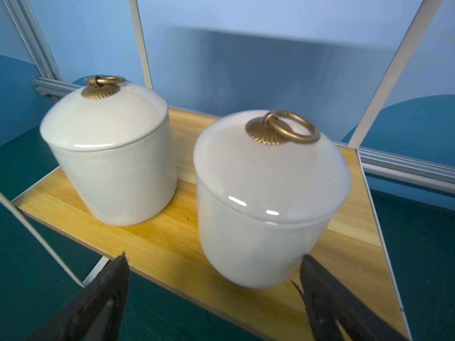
1. Where does the white canister located at (273, 174) sit laterally compared with the fingertips?
3 centimetres right
2. how far away is the white canister located at (273, 174) from the camera in this shot
9 centimetres
3. Vertical misalignment, gripper frame, to the white canister located at (273, 174): how much and which way?
4 centimetres up
